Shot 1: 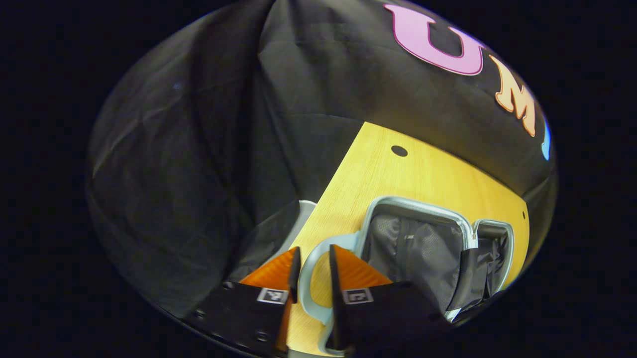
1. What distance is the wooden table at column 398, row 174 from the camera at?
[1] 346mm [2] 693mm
[1]
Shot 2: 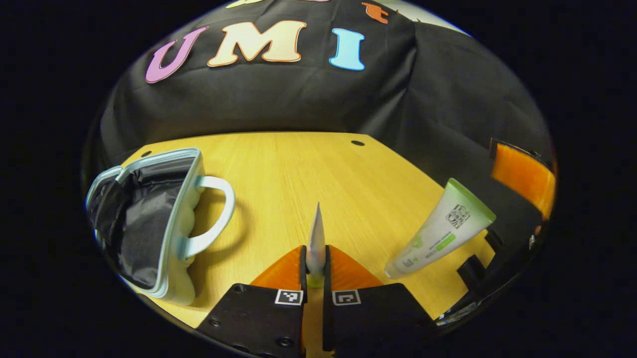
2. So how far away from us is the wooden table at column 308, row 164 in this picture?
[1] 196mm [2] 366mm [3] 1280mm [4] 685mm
[2]
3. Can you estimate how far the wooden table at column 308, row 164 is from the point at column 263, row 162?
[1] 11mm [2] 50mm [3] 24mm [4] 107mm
[4]
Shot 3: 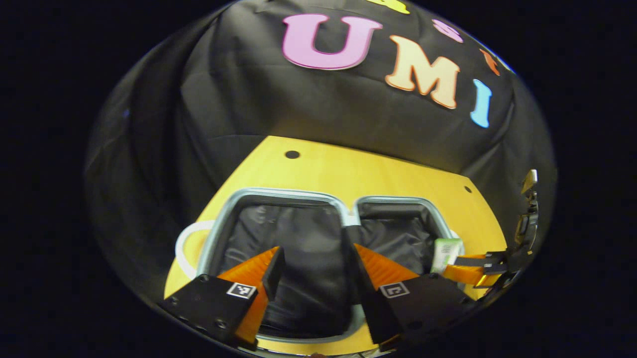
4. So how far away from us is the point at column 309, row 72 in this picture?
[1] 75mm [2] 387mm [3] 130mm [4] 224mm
[2]
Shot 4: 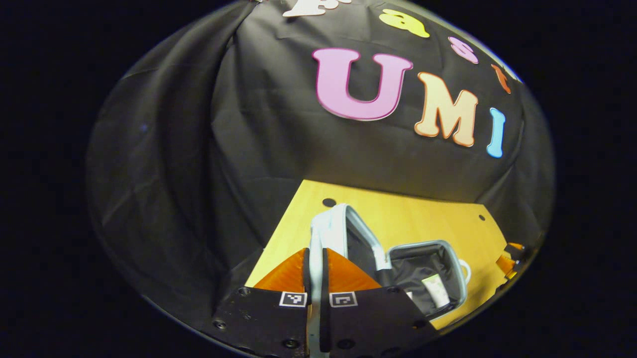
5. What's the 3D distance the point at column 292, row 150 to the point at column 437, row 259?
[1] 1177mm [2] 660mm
[2]
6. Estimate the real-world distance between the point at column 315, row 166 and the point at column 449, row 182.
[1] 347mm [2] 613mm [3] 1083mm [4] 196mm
[2]
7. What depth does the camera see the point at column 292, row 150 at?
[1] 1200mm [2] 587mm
[2]
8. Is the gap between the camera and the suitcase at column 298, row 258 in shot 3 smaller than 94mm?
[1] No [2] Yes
[1]
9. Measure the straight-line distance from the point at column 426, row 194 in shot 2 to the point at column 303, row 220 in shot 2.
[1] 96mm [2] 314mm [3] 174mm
[2]
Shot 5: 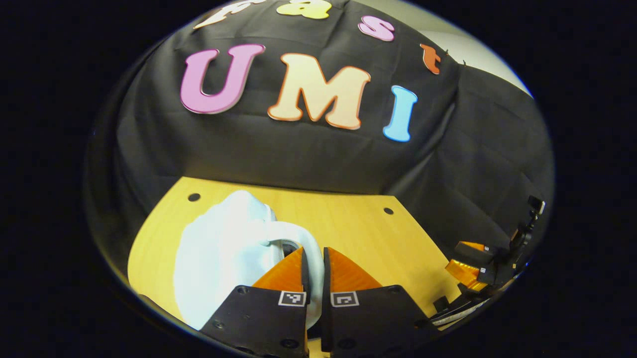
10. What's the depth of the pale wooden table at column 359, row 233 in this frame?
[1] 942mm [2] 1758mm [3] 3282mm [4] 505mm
[4]
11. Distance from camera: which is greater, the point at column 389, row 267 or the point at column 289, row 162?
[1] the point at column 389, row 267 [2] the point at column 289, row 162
[2]
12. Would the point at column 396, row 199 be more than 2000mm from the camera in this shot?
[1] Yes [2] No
[2]
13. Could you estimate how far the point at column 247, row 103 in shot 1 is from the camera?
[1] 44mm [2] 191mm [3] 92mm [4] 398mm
[4]
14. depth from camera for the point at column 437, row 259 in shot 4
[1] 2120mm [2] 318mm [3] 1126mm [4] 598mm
[2]
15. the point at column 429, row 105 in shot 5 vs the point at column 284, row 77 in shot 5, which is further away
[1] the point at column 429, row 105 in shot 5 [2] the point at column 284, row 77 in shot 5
[1]
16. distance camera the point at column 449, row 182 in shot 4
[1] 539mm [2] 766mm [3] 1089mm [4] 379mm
[1]
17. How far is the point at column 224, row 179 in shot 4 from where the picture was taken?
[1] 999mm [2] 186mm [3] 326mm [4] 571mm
[4]
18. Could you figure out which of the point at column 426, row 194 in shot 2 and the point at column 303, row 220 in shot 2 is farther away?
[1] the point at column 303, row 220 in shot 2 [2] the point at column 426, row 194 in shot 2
[2]
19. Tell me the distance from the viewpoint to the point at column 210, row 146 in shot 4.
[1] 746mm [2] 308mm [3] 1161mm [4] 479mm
[4]
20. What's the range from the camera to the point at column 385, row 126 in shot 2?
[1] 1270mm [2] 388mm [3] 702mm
[3]
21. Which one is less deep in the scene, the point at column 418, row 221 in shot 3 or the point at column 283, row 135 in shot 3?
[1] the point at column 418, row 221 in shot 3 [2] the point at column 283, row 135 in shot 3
[1]
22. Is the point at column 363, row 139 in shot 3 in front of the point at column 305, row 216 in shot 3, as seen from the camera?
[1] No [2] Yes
[1]
